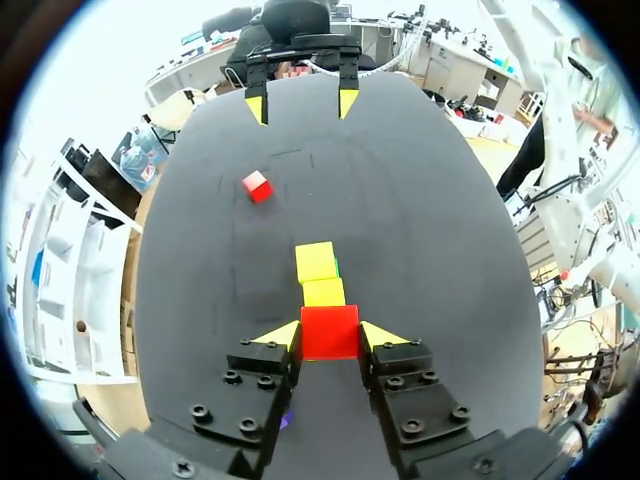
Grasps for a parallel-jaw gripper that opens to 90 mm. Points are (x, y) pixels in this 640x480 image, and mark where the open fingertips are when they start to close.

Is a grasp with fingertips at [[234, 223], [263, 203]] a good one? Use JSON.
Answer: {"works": false, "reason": "slips"}

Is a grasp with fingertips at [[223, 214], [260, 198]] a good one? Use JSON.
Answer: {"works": false, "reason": "finger_hits_object"}

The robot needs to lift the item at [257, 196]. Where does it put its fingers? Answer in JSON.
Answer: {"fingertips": [[244, 199], [272, 181]]}

